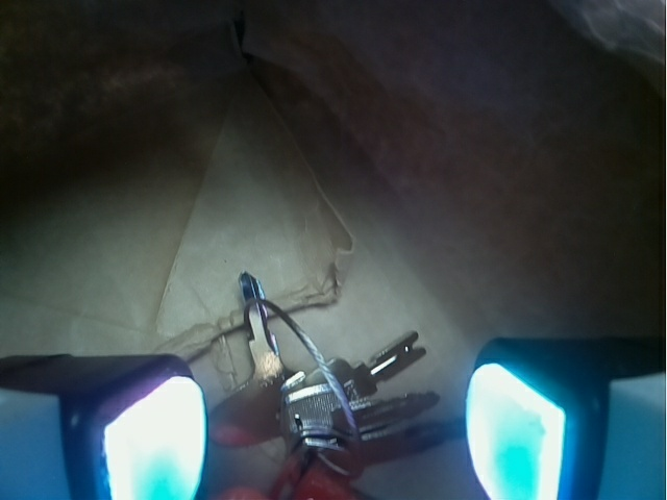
What's the distance from my viewpoint to the silver keys near 335,401? Use inches. 4 inches.
Depth to the spot at 251,81, please. Use inches. 5 inches.
distance from camera to the spot at 400,205? Use inches. 5 inches.
